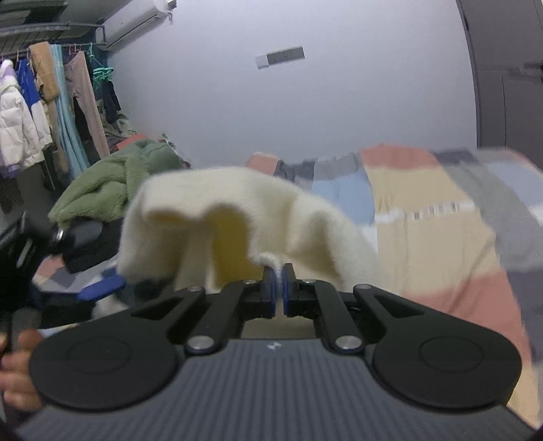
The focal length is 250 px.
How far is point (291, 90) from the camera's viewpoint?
5.585 ft

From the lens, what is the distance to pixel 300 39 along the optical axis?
59.55 inches

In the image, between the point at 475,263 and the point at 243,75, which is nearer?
the point at 475,263

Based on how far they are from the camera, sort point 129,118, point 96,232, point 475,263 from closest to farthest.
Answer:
point 475,263 → point 96,232 → point 129,118

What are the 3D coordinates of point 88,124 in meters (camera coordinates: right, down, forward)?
(-1.387, -0.627, 1.389)

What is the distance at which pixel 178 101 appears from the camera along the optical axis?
192.9 centimetres

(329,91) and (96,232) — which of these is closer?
(96,232)

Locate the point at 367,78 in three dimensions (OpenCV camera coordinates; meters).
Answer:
(0.649, -0.929, 1.531)

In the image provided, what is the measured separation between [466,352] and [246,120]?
2.002 meters

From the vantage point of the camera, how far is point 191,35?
1638 millimetres

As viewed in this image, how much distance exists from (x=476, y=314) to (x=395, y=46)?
1822mm

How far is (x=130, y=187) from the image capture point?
0.716 meters

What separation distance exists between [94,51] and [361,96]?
233.4cm

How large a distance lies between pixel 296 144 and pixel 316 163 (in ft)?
3.511

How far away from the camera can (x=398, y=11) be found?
121.6 cm

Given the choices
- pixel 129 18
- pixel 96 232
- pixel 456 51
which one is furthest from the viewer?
pixel 129 18

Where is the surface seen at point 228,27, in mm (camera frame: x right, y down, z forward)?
(-375, -1424, 1566)

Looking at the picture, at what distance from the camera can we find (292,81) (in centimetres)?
167.4

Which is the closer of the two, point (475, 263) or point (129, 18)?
point (475, 263)

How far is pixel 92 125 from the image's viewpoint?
1.387m

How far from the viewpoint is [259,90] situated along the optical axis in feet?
5.761

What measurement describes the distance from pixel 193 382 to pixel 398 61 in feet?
6.431

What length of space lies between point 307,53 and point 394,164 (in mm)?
1336
